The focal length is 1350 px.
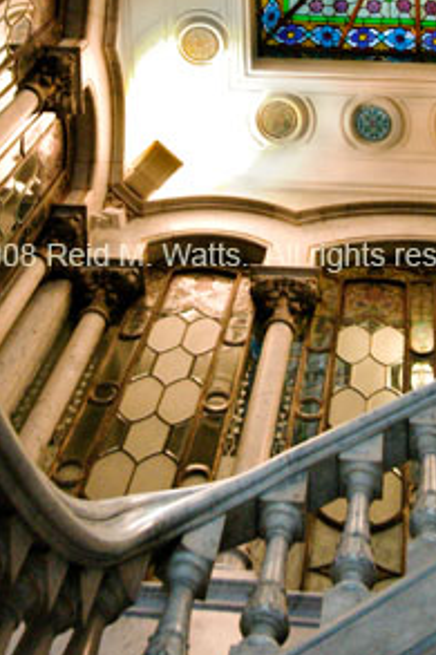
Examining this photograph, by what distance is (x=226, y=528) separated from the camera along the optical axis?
419cm

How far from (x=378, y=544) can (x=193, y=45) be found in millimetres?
6376

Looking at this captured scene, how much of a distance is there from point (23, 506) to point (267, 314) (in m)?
7.84

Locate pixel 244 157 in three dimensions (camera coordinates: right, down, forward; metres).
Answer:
(0.26, -1.64, 12.95)

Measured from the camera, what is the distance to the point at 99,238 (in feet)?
39.3

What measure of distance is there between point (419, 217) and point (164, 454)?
4.02m

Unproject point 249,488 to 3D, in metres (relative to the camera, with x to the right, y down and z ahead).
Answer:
(0.10, 0.50, 4.22)

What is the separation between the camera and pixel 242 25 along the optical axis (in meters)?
13.2

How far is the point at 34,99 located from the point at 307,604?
19.7 ft

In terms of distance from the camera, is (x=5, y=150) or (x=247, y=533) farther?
(x=5, y=150)

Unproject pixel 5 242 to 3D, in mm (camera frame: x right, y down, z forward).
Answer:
(-1665, -666, 10488)

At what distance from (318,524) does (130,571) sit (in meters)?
4.95

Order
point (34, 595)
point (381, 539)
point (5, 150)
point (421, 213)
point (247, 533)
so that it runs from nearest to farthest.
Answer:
1. point (34, 595)
2. point (247, 533)
3. point (381, 539)
4. point (5, 150)
5. point (421, 213)

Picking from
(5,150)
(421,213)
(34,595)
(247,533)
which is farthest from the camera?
(421,213)

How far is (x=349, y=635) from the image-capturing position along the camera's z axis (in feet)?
11.5

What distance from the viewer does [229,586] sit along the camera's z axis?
20.4 ft

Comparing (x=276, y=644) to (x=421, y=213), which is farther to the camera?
(x=421, y=213)

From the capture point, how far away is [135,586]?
3.98 meters

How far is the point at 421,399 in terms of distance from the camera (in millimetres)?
4546

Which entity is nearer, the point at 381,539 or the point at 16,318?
the point at 381,539

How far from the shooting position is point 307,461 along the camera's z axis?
4.30 meters

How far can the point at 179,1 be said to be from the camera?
13.1 m

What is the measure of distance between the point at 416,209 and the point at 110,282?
120 inches
